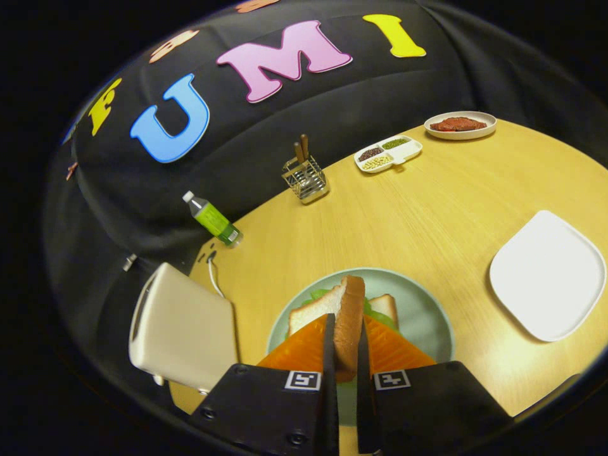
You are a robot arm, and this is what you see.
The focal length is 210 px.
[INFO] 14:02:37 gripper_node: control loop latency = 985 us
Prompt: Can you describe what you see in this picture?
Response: My gripper is holding a piece of bread over a sandwich on a green plate, on a wooden table with a bottle, a cream appliance, a wire holder and some dishes, in front of a black cloth with colourful letters.

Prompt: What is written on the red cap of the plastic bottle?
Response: The bottle's cap is white, not red.

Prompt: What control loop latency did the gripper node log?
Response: 985 us

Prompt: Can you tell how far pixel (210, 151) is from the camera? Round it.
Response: Estimated at 59 cm.

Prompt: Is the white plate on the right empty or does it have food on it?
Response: It's empty.

